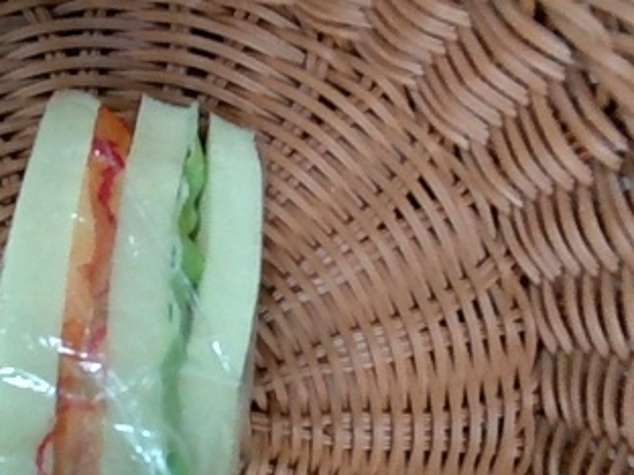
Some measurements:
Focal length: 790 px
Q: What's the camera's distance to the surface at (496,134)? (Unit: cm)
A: 18.2
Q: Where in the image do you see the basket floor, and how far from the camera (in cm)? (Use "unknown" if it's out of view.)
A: (519,195), 18.9 centimetres
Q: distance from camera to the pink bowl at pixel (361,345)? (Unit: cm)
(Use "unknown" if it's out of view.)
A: unknown
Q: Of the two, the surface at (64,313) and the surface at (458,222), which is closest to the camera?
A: surface at (64,313)
